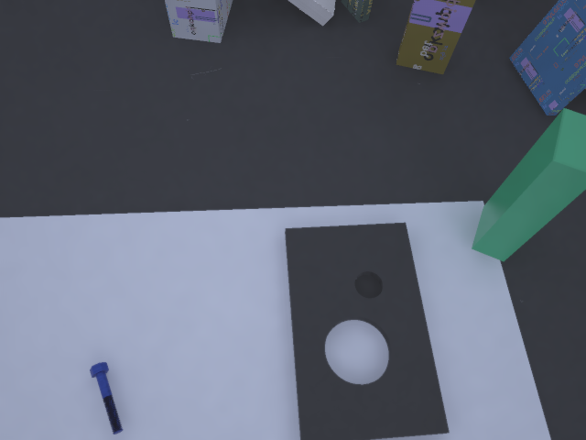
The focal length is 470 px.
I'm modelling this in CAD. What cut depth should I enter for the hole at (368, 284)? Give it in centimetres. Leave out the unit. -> 0.7
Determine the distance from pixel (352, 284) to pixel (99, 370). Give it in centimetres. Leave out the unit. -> 17.1
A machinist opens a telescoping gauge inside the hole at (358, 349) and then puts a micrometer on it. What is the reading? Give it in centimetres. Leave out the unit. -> 4.3
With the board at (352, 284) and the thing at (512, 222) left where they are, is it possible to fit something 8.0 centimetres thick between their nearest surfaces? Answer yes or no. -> no
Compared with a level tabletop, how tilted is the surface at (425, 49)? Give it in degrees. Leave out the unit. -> 90
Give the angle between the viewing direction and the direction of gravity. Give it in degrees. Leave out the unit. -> 28
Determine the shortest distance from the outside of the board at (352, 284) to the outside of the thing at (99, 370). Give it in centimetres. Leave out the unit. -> 10.5
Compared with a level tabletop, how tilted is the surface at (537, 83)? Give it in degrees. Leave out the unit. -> 74
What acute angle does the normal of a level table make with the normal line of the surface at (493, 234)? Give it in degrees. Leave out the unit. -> 90
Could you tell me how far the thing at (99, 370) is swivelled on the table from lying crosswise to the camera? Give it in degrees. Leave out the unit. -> 64
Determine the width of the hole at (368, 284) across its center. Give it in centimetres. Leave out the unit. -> 1.9
